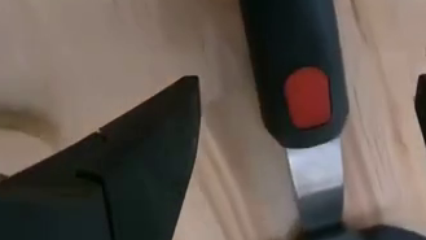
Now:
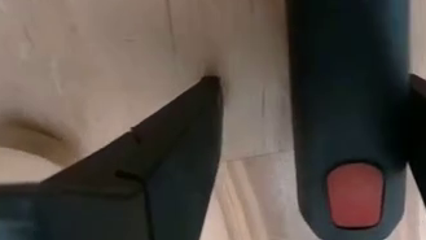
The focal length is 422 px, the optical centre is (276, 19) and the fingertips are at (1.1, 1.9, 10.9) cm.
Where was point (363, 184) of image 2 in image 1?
[312, 87]
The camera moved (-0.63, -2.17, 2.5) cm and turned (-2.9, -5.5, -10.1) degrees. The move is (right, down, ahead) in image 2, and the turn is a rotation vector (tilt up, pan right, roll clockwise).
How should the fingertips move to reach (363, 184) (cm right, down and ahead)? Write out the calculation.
Same point in image 1: (312, 87)
Lens distortion: small
Without the rotation = (312, 87) rotated by (2.9, 5.5, 10.1) degrees = (342, 75)
Parallax in y = 75 - 184 = -109 px
Pixels from centre = 75 - 19 = 56 px
Depth = (focal length * move down - pixels from centre * move ahead) / parallax = (422 * (-2.17) - 56 * 2.5) / (-109) = (-915.74 - 140) / (-109) = -1055.74 / (-109) = 9.7 cm
Right of the camera = (x - centre x) * depth / focal length = (363 - 276) * 9.7 / 422 = 2.0 cm
Down from the camera = (y - centre y) * depth / focal length = (184 - 19) * 9.7 / 422 = 3.8 cm
Offset = (right, down, depth) - fingertips = (2.0, 3.8, 9.7) - (1.1, 1.9, 10.9) = (0.9, 1.9, -1.2) cm
Would the fingertips close on that exact spot? maybe
